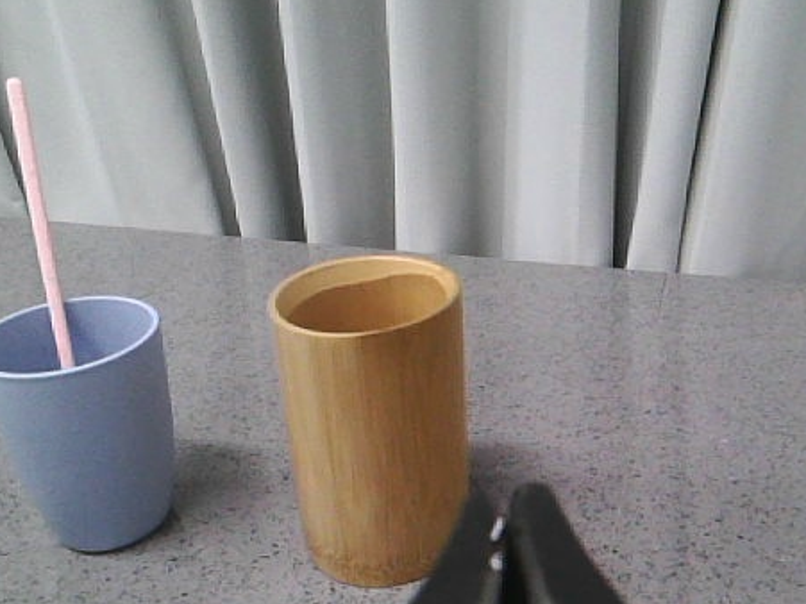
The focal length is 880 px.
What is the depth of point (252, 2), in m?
0.730
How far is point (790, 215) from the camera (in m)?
0.682
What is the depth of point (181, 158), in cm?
77.0
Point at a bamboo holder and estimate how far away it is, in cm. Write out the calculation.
Location: (394, 483)
Edges: (361, 258), (390, 586)
Span in pixels = √((390 - 361)² + (586 - 258)²) = 329 px
Real span ≈ 14.8 cm
Depth = focal length × real span / span in pixels = 880 × 14.8 / 329 = 39.6 cm
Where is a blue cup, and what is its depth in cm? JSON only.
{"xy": [84, 429], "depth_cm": 37.6}
